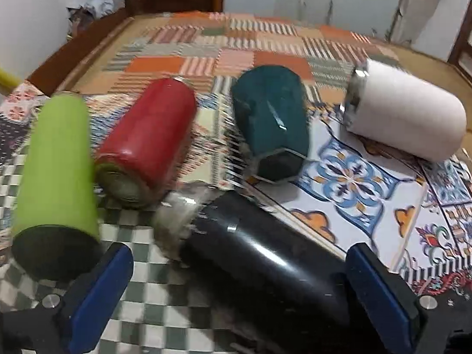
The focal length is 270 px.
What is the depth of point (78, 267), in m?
0.14
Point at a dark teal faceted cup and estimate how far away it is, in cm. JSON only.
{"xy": [271, 128], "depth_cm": 19.2}
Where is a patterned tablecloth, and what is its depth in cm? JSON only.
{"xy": [351, 173], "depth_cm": 23.7}
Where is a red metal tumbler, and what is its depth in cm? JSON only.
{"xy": [148, 143], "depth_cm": 17.8}
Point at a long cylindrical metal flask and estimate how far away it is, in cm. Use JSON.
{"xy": [274, 264], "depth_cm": 11.0}
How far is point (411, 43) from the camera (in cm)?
162.1
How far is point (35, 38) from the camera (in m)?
1.04
